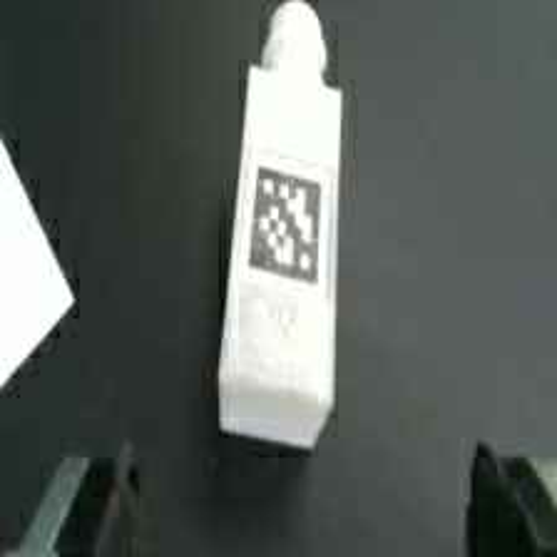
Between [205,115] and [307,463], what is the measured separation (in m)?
0.085

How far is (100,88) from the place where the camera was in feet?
0.504

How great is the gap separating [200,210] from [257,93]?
36mm

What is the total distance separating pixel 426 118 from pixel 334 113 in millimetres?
64

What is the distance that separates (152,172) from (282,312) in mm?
68

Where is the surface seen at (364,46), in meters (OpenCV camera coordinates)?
(0.037, -0.058, 0.176)

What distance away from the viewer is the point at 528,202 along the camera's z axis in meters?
0.167

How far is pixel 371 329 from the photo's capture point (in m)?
0.144

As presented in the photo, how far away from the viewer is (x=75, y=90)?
0.499 ft

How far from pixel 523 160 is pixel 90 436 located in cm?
18.1

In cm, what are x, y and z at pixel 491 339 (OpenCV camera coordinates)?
(7.9, 1.4, 14.9)

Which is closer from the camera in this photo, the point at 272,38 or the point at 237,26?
the point at 272,38

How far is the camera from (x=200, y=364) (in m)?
0.133

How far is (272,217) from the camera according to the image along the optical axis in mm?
116

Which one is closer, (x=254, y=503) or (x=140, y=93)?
(x=254, y=503)

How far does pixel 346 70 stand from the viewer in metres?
0.172

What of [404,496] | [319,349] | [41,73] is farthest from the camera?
[41,73]

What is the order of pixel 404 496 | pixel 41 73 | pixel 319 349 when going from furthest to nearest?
pixel 41 73 → pixel 404 496 → pixel 319 349

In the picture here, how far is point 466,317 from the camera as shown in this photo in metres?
0.150

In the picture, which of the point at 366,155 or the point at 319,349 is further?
the point at 366,155

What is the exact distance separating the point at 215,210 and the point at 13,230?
2.70 inches

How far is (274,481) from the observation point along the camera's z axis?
126 millimetres

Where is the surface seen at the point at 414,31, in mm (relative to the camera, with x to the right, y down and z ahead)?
(61, -63, 182)
